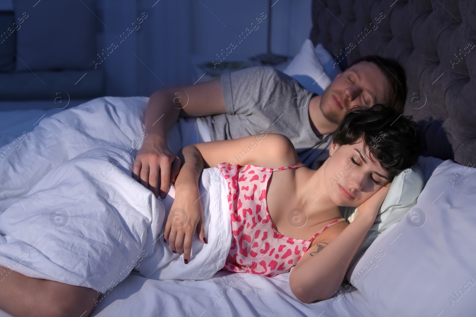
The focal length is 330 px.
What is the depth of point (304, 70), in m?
1.65
